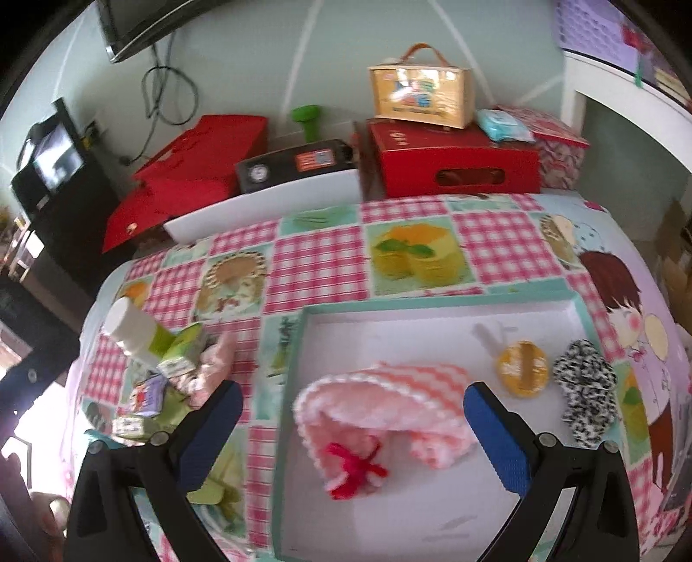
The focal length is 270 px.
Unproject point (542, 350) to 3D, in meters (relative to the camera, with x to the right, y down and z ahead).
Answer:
(0.186, 0.044, 0.207)

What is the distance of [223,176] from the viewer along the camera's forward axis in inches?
15.19

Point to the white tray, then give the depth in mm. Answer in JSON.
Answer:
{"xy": [433, 497], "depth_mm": 159}

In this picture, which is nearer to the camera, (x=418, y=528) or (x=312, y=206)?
(x=418, y=528)

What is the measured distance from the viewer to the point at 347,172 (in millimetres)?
387

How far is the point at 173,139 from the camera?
527 millimetres

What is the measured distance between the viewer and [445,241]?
30.9 centimetres

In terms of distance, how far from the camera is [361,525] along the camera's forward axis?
0.510 ft

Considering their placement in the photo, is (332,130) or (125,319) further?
(332,130)

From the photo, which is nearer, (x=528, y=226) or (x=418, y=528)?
(x=418, y=528)

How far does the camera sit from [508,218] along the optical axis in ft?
1.028

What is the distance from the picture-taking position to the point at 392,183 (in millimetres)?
424

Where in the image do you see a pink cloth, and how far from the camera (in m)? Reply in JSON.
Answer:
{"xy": [381, 402], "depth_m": 0.165}

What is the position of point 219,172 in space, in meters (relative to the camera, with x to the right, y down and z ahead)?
(-0.232, -0.234, 0.388)

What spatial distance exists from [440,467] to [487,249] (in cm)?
25.0

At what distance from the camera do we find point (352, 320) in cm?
26.2

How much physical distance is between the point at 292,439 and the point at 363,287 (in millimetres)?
173

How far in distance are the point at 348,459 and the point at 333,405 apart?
0.042m

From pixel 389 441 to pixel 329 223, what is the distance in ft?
0.940
